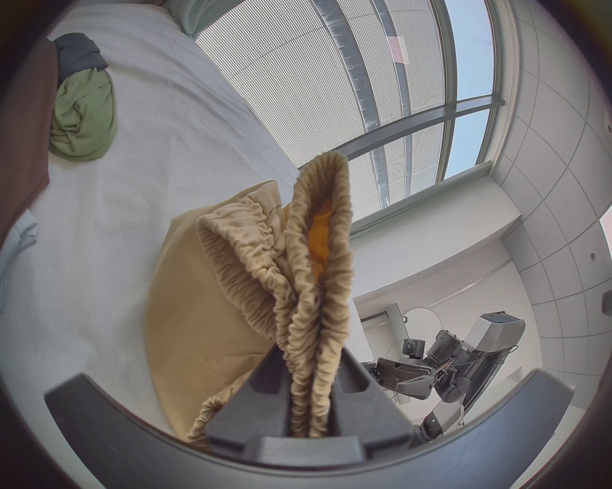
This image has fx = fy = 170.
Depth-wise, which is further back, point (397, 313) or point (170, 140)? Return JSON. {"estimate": "point (397, 313)"}
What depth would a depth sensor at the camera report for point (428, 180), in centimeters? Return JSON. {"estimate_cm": 181}
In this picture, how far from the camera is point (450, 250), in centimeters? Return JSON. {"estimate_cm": 159}
